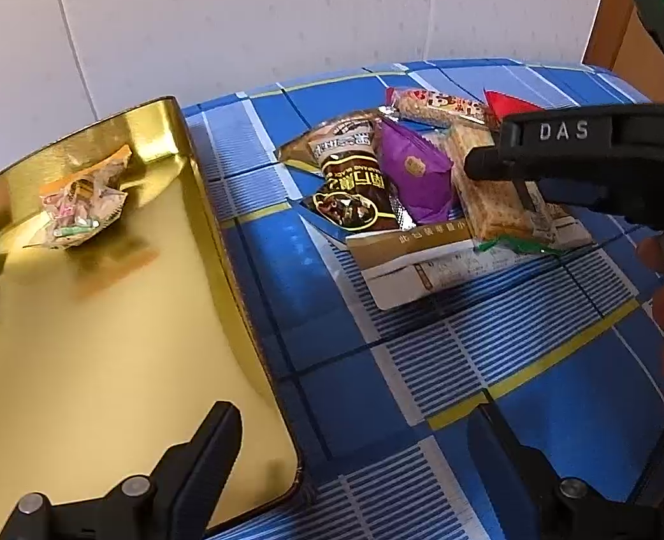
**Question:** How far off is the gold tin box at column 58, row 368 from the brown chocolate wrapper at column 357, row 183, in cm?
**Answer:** 19.9

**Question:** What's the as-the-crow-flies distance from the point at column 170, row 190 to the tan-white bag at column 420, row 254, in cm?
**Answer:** 18.2

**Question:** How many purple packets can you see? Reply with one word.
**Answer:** One

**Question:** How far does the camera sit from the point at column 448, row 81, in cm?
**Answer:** 36.6

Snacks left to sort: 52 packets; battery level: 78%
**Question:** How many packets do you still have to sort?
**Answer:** I still have 52 packets to sort.

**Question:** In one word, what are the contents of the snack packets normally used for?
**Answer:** Eating

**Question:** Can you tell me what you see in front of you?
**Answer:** I see a shiny gold tray with one wrapped item in it, next to a pile of packaged snacks on a blue patterned tablecloth.

